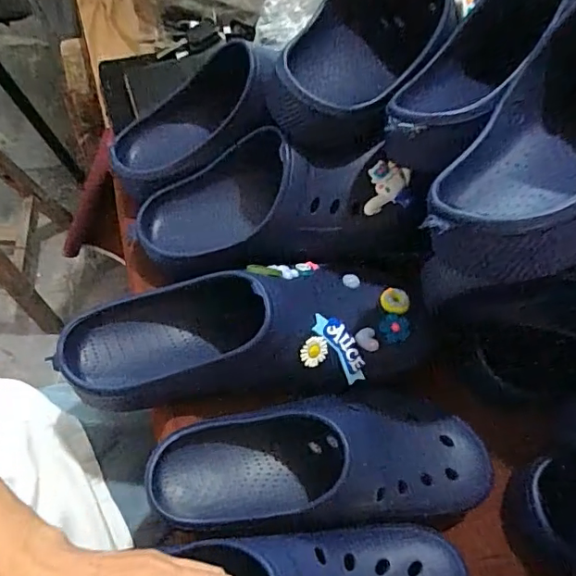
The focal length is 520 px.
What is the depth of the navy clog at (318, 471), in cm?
39.0
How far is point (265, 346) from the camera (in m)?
0.366
